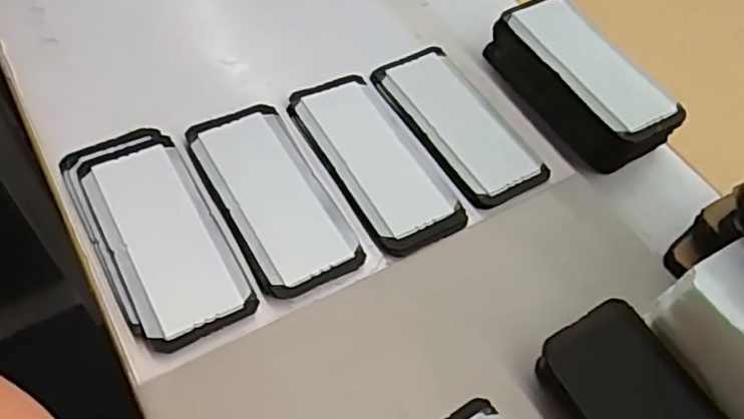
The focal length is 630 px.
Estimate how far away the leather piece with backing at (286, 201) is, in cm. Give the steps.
Opposite edges: (225, 115), (320, 285)
Physical size ≈ 14.2 cm
Apparent size = √((320 - 225)² + (285 - 115)²) = 195 px
Depth = focal length × physical size / apparent size = 630 × 14.2 / 195 = 45.9 cm
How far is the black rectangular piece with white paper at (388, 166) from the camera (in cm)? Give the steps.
Opposite edges: (323, 83), (431, 243)
Physical size ≈ 15.0 cm
Apparent size = √((431 - 323)² + (243 - 83)²) = 193 px
Depth = focal length × physical size / apparent size = 630 × 15.0 / 193 = 49.0 cm
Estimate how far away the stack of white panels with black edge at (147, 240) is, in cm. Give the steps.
Opposite edges: (108, 140), (204, 337)
Physical size ≈ 15.1 cm
Apparent size = √((204 - 108)² + (337 - 140)²) = 219 px
Depth = focal length × physical size / apparent size = 630 × 15.1 / 219 = 43.4 cm
